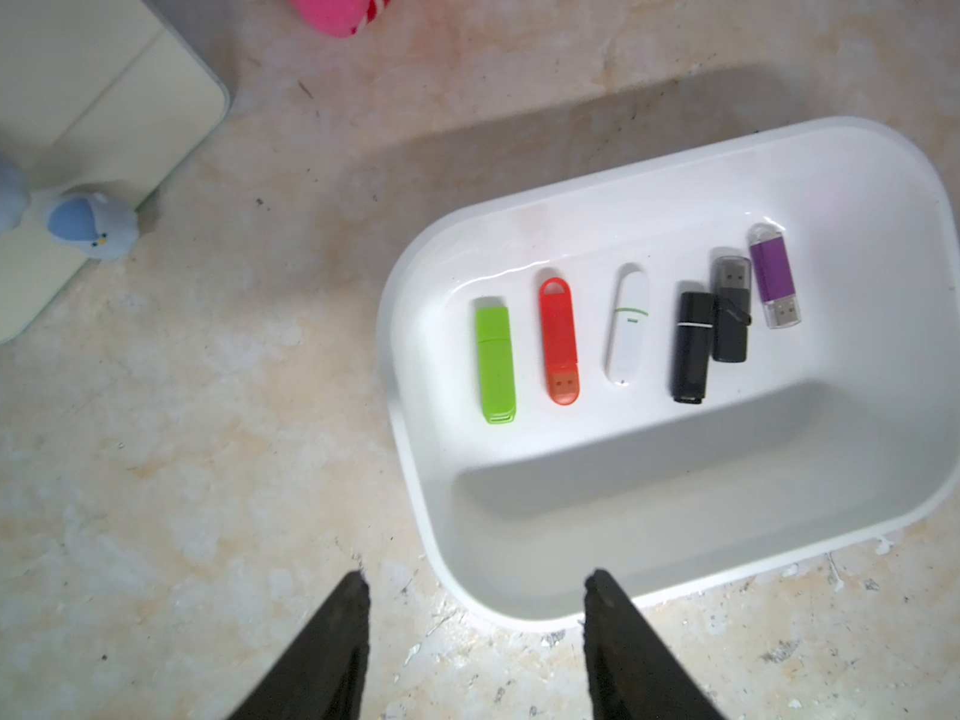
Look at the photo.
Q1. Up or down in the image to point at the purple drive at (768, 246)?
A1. Up, in the image.

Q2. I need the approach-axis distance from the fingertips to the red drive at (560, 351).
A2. Estimated 13.3 cm.

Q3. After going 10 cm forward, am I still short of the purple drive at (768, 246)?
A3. Yes.

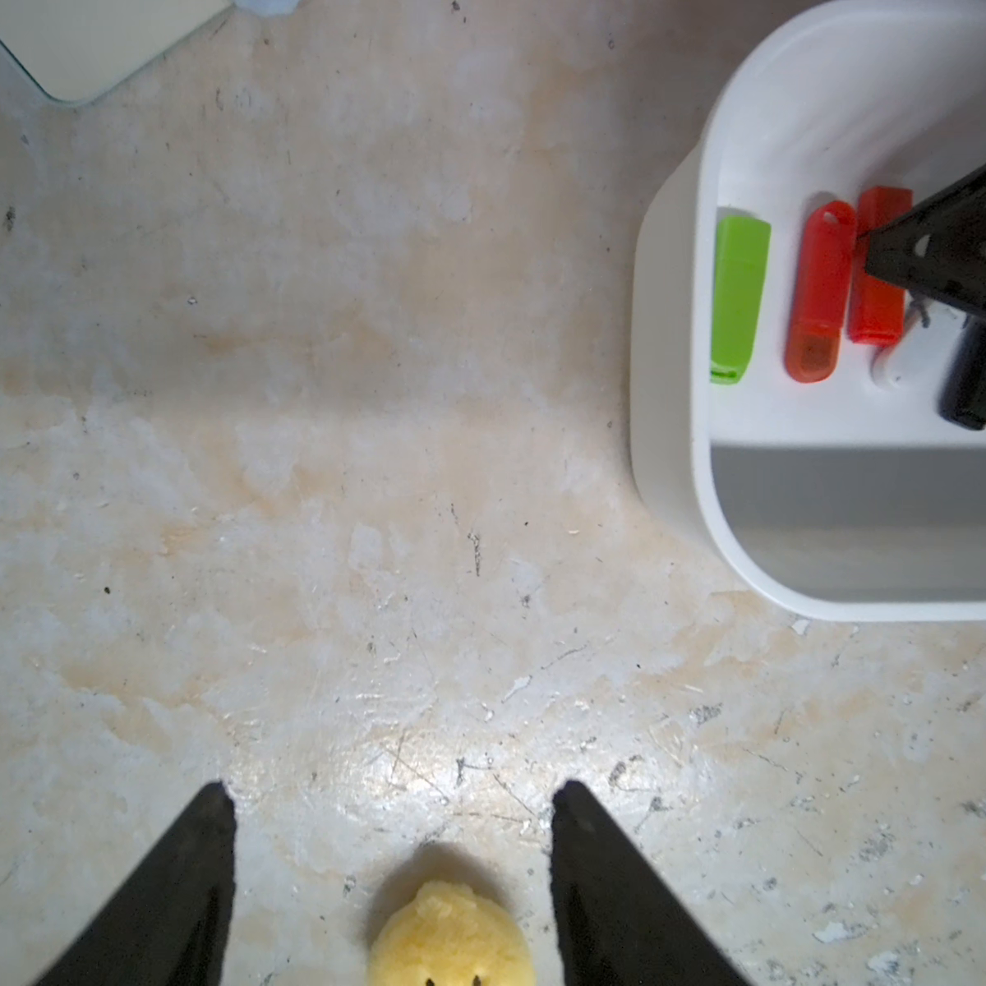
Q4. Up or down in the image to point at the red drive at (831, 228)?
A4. Up, in the image.

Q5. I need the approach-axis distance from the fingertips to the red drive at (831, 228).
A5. Estimated 16.8 cm.

